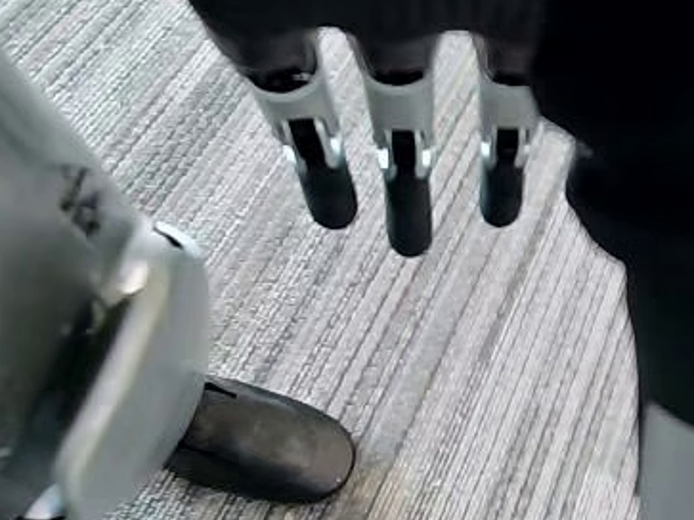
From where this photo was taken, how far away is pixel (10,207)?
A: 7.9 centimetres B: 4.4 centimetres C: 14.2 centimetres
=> A: 7.9 centimetres
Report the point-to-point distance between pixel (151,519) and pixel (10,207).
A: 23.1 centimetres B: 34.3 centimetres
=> B: 34.3 centimetres
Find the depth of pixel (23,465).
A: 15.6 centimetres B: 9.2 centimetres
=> B: 9.2 centimetres
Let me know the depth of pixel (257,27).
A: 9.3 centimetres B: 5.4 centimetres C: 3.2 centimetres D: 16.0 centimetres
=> A: 9.3 centimetres
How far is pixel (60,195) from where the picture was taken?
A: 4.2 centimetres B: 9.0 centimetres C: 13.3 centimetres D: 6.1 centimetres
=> B: 9.0 centimetres
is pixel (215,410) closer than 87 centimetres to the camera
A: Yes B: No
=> A: Yes
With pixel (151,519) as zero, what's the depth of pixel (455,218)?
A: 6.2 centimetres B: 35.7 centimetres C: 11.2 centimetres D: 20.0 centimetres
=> C: 11.2 centimetres
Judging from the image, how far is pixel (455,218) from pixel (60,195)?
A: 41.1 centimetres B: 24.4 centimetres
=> A: 41.1 centimetres
